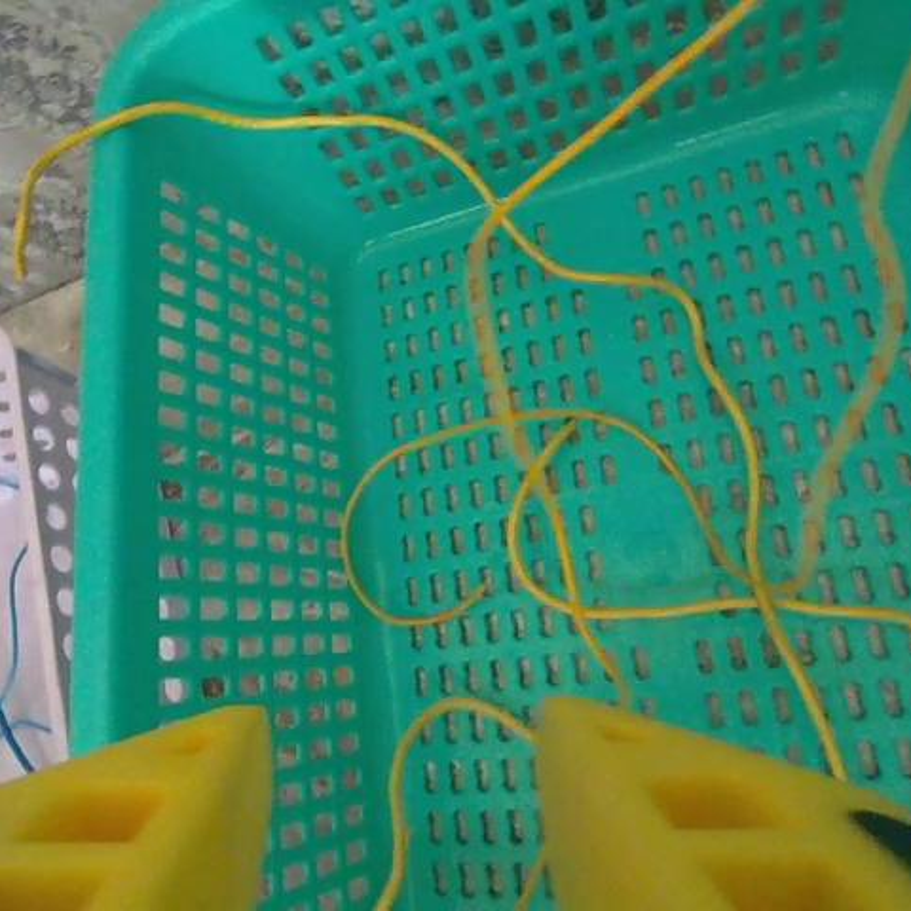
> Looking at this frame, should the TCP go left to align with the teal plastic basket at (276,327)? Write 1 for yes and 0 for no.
1
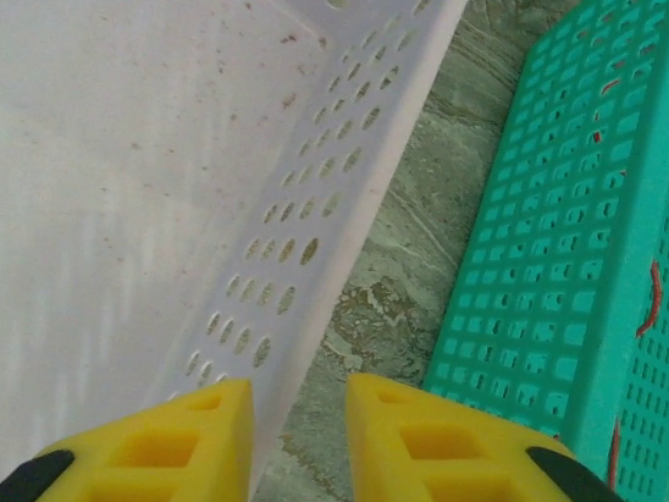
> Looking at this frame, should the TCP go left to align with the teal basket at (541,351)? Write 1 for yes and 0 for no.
0
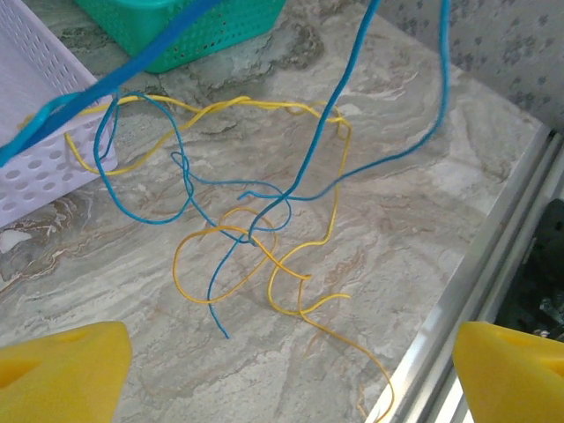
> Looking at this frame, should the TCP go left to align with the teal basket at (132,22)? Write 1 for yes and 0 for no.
1
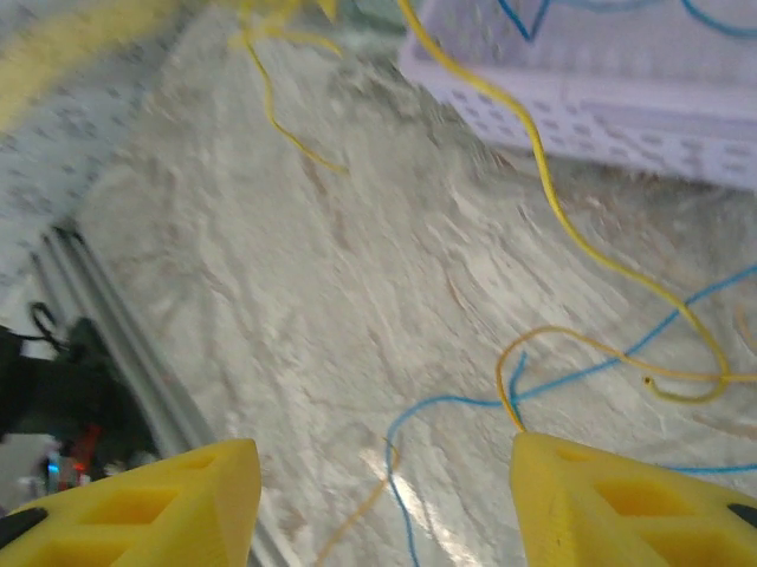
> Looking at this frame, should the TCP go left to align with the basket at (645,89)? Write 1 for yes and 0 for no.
0
